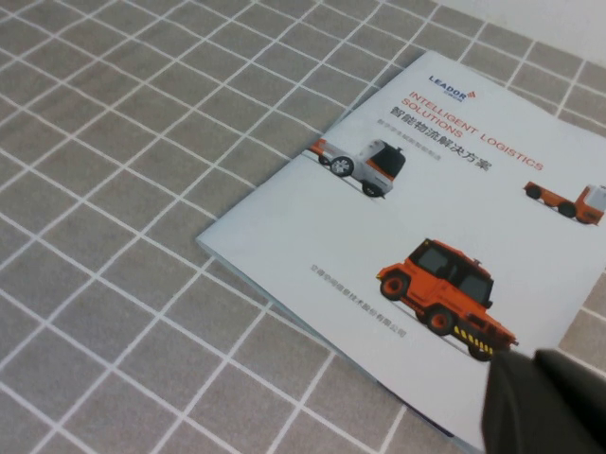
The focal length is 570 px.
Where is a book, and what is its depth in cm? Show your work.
Pixel: (426, 226)
Opposite edges: (323, 134), (571, 321)
Apparent size = √((571 − 323)² + (321 − 134)²) = 311 px
Actual size ≈ 21.9 cm
Distance = focal length × actual size ÷ apparent size = 570 × 21.9 ÷ 311 = 40.1 cm
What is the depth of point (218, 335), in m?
0.34
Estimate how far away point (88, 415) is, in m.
0.30
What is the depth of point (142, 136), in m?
0.43
